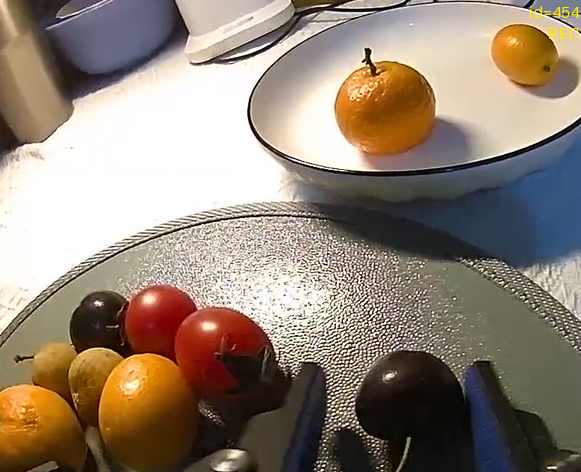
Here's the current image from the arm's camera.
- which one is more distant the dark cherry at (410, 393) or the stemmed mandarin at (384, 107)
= stemmed mandarin
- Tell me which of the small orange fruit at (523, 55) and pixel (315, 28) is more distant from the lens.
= pixel (315, 28)
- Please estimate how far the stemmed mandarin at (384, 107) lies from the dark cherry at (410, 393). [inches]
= 4.7
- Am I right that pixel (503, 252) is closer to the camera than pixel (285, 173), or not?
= Yes.
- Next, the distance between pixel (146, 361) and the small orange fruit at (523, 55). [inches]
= 8.2
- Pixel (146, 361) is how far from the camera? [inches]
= 5.3
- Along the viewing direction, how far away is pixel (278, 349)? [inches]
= 6.1
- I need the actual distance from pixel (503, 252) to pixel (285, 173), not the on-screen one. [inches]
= 4.5
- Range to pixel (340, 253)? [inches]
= 6.9
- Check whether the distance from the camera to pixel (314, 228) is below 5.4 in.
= No.
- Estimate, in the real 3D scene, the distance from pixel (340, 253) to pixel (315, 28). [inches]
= 10.1
